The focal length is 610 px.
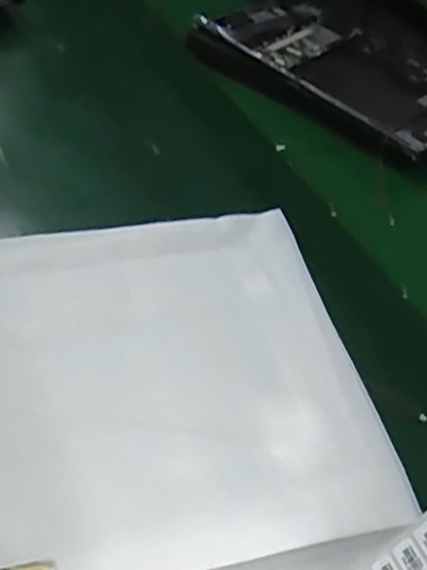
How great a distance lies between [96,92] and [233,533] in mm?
430

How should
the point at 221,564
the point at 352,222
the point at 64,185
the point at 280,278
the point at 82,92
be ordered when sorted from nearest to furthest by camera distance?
the point at 221,564 < the point at 280,278 < the point at 352,222 < the point at 82,92 < the point at 64,185

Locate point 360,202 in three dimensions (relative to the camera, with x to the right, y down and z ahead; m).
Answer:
(0.107, -0.060, 0.443)

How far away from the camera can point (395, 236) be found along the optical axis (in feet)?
1.403

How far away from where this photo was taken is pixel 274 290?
353 millimetres

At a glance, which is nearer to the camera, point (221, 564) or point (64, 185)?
point (221, 564)

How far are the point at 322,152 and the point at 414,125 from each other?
0.088 meters

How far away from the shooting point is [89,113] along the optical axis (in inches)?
22.74

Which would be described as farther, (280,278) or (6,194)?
(6,194)

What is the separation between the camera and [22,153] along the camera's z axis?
576 mm

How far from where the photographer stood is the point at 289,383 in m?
0.314

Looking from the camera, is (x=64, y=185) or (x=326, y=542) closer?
(x=326, y=542)

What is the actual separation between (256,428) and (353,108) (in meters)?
0.318

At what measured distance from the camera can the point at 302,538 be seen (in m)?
0.263

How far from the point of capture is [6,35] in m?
0.555

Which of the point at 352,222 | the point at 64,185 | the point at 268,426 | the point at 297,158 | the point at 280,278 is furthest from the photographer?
the point at 64,185

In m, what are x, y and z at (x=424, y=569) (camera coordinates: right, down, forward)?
(0.073, 0.098, 0.215)

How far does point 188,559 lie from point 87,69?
430 millimetres

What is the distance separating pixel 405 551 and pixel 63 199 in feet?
1.637

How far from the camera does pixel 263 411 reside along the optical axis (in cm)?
30.3

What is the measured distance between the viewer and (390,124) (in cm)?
49.8

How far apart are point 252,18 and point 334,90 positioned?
13.8 cm

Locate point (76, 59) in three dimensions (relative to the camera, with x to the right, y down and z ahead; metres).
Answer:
(-0.120, -0.198, 0.529)
